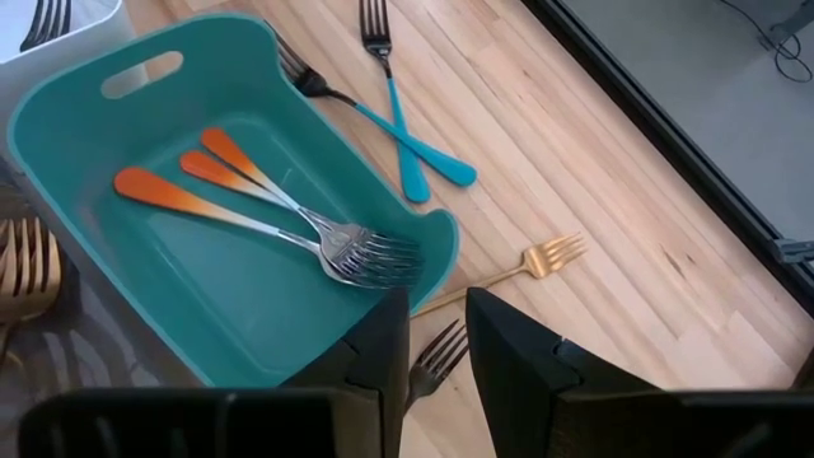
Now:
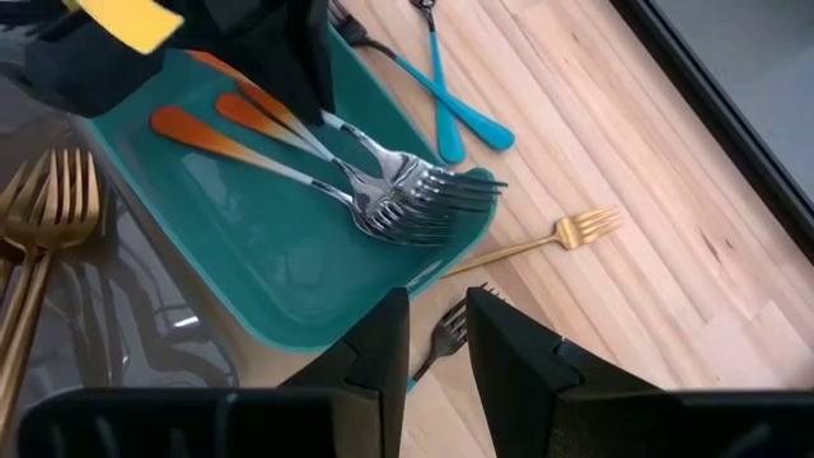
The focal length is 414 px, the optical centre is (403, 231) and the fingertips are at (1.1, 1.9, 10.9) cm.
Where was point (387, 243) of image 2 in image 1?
[357, 288]
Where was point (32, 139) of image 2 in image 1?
out of view
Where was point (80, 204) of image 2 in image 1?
[40, 274]
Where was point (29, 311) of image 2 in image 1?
out of view
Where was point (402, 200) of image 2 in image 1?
[367, 244]
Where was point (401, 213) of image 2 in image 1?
[367, 256]
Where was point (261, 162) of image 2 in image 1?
[227, 216]
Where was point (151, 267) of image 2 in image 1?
[113, 334]
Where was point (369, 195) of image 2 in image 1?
[336, 241]
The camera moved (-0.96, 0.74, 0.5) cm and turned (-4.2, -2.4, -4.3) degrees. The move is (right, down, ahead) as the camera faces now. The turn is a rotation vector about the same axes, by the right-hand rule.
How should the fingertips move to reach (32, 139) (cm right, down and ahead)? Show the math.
Same point in image 1: out of view, so can't triangulate
Estimated depth ≈ 22.9 cm
Right of the camera ≈ -20.8 cm
Down from the camera ≈ -5.2 cm
Offset = (right, down, depth) − fingertips = (-20.8, -5.2, 22.9) − (1.1, 1.9, 10.9) = (-21.9, -7.1, 12.0) cm
Would the fingertips close on that exact spot? no
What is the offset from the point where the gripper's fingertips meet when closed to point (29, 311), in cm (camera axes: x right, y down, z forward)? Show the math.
Same point in image 1: out of view, so can't triangulate
Estimated depth ≈ 19.7 cm
Right of the camera ≈ -18.0 cm
Down from the camera ≈ 3.8 cm
Offset = (right, down, depth) − fingertips = (-18.0, 3.8, 19.7) − (1.1, 1.9, 10.9) = (-19.1, 1.9, 8.8) cm
Would the fingertips close on that exact spot? no
